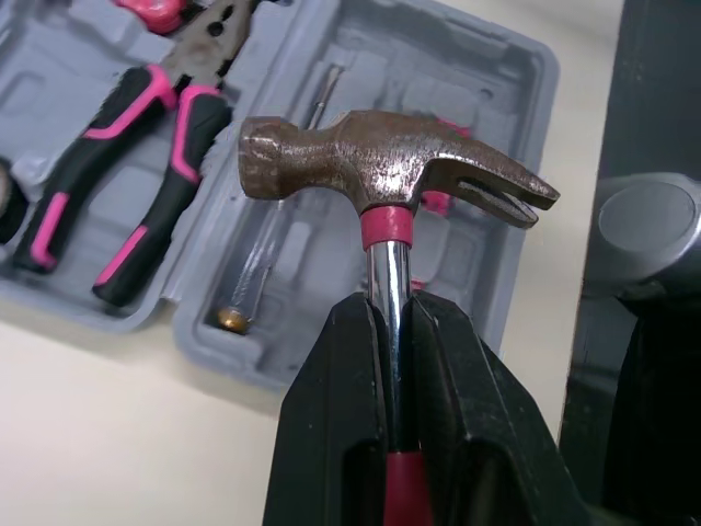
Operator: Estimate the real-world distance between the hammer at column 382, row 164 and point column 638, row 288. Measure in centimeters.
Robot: 28.2 centimeters.
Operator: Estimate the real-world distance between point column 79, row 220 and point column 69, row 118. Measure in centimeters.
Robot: 4.3 centimeters.
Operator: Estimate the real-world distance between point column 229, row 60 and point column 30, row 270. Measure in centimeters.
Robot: 11.8 centimeters.
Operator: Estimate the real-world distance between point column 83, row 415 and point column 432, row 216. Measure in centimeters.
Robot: 15.4 centimeters.
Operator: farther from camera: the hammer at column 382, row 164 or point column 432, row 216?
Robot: Point column 432, row 216.
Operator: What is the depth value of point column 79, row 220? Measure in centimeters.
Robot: 17.0 centimeters.
